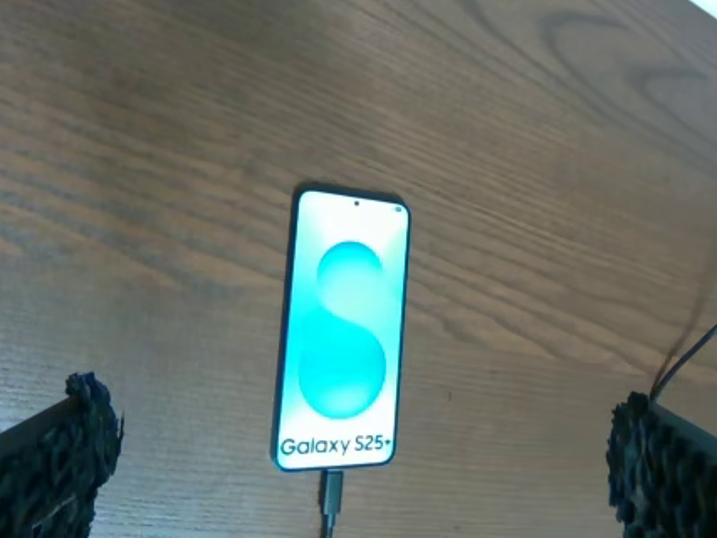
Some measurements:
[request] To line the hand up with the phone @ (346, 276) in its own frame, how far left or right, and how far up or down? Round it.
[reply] You'd move 1 cm left and 9 cm down.
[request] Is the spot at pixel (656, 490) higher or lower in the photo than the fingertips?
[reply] The spot at pixel (656, 490) is lower in the photo.
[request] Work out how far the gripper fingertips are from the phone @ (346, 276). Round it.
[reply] Distance is 22 cm.
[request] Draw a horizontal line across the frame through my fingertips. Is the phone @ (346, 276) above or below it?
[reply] The phone @ (346, 276) appears above the fingertips in the frame.
